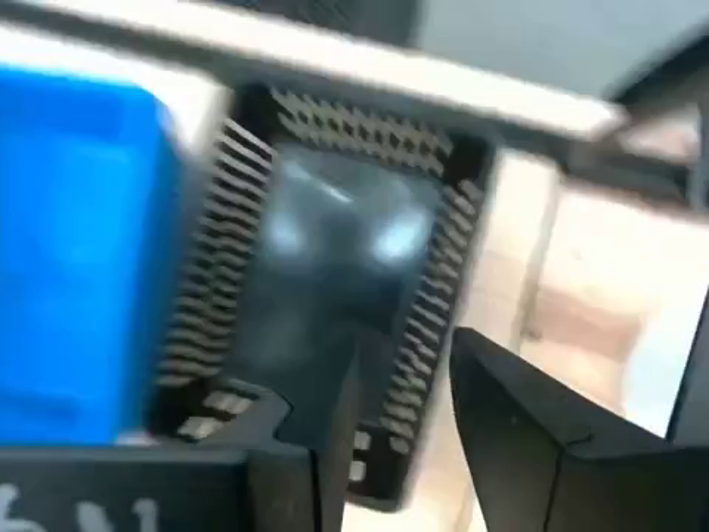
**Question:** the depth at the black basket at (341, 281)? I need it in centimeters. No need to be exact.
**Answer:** Approximately 23 cm.

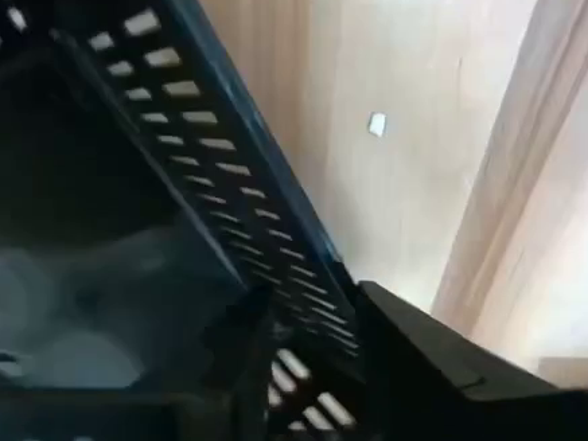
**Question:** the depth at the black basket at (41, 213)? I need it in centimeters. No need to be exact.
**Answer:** Approximately 13 cm.

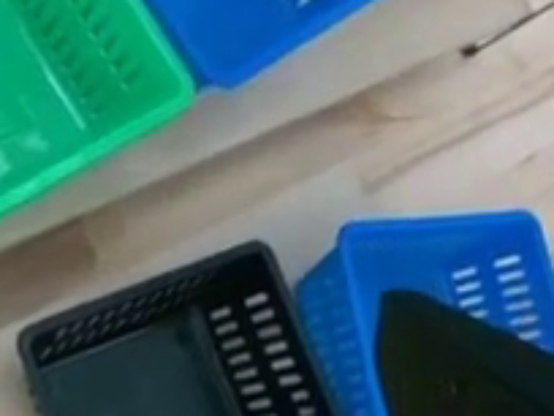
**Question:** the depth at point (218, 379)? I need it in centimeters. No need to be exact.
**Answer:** Approximately 40 cm.

